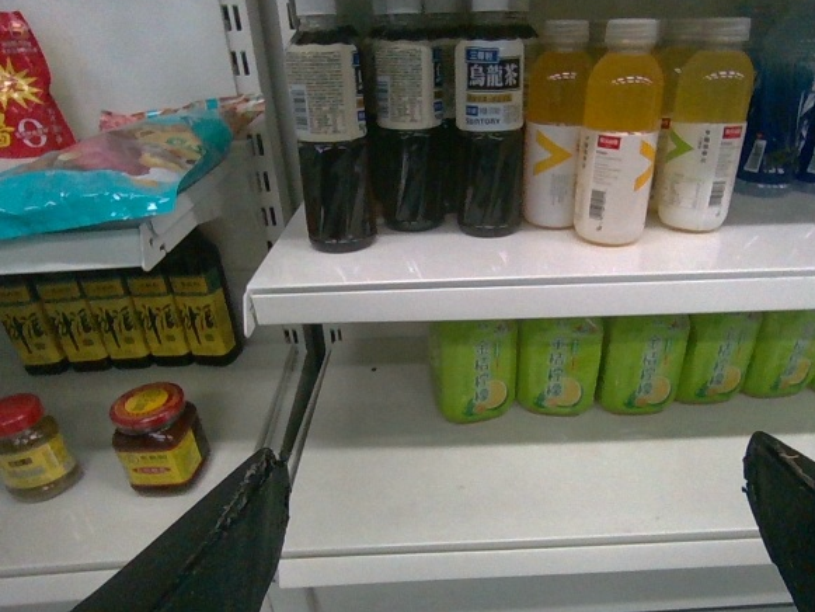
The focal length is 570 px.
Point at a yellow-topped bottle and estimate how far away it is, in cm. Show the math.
Location: (622, 117)
Endpoints: (606, 243), (634, 20)
Size in pixels = √((634 - 606)² + (243 - 20)²) = 225 px
Real size ≈ 18.1 cm
Depth = focal length × real size / size in pixels = 570 × 18.1 / 225 = 45.9 cm
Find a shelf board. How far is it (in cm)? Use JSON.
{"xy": [558, 280], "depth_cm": 47.7}
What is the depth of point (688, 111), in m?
0.509
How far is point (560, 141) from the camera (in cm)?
52.1
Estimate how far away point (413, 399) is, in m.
0.762
